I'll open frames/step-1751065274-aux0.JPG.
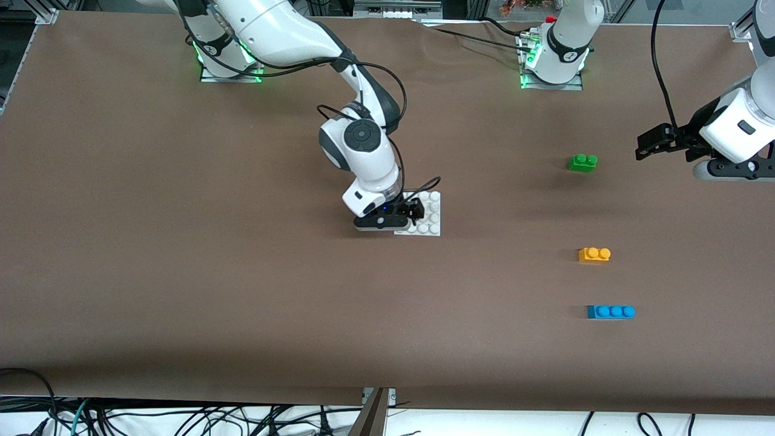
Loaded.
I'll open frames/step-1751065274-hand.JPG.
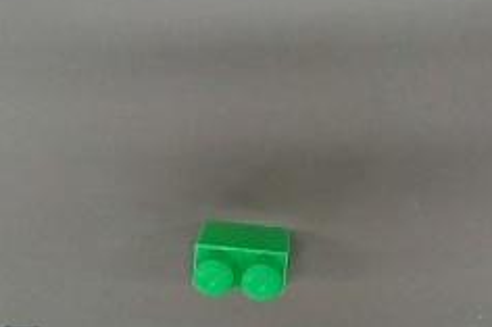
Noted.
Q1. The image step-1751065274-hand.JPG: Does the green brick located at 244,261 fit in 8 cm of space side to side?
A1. Yep.

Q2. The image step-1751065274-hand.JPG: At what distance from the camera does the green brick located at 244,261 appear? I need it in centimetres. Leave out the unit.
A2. 53.8

